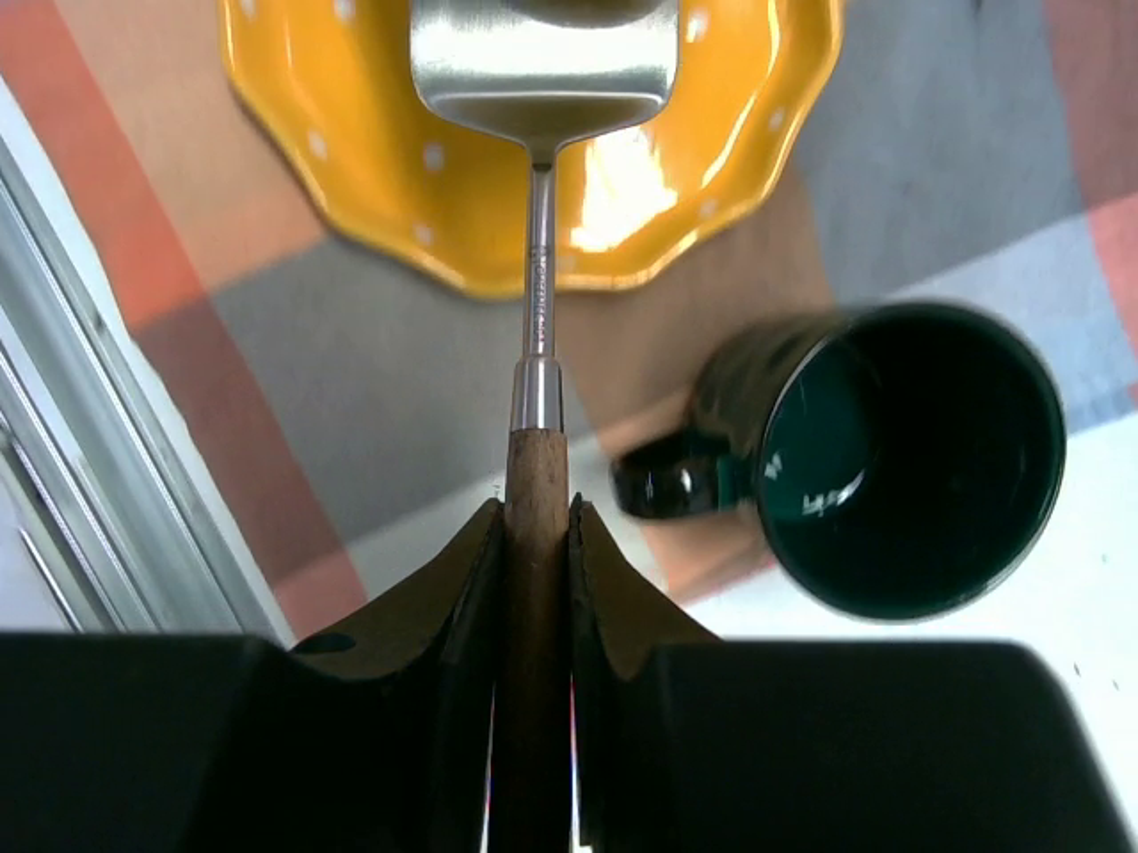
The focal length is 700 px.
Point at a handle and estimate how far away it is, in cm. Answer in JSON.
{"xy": [685, 475], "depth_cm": 19.7}
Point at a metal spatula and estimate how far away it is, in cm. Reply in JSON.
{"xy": [546, 75], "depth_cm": 14.3}
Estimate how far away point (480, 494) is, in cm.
26.0
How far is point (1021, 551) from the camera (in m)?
0.193
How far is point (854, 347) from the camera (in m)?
0.250
